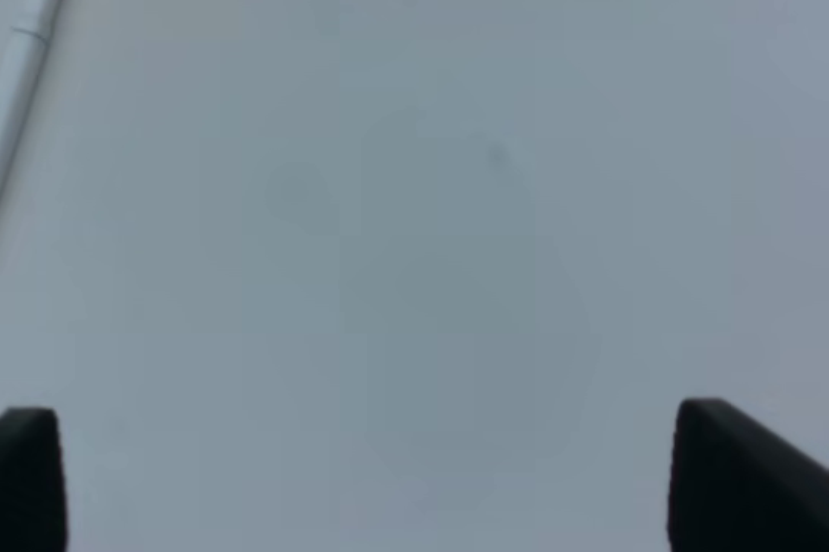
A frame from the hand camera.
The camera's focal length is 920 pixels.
Along the gripper's forward direction, how far do the fingertips have left to the marker in centimetres? Reply in plain English. -> Around 32.1 centimetres to go.
Is the marker on the gripper's right or left side? Reply in plain English. -> That's left.
